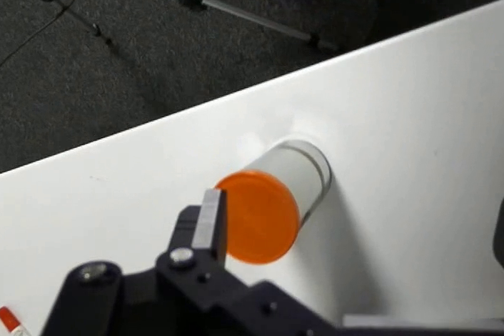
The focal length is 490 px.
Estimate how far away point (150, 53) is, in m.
1.572
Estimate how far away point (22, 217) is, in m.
0.668
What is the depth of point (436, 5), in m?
1.232
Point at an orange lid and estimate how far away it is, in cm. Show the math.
Location: (263, 211)
Edges: (252, 170), (268, 262)
Size in the image = sqrt((268 - 252)^2 + (262 - 170)^2) = 93 px
Actual size: about 7.5 cm
Distance from the camera = focal length * actual size / size in the image = 490 * 7.5 / 93 = 39.5 cm
